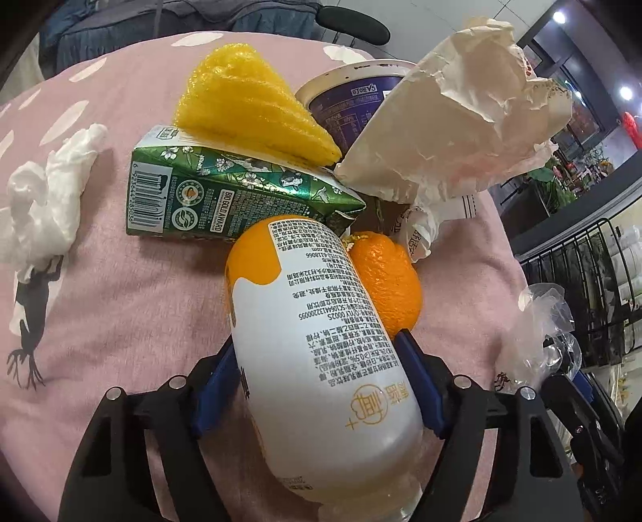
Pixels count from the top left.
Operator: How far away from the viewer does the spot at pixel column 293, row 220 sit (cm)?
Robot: Roughly 10.2 centimetres.
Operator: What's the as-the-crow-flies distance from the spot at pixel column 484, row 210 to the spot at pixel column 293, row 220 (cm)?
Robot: Roughly 17.0 centimetres.
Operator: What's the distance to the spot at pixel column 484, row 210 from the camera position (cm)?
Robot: Roughly 17.4 centimetres.
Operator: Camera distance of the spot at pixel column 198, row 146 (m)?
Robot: Roughly 0.080 metres.
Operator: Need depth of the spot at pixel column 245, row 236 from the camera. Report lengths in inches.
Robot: Roughly 3.9 inches.
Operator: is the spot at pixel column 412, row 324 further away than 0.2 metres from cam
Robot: No.
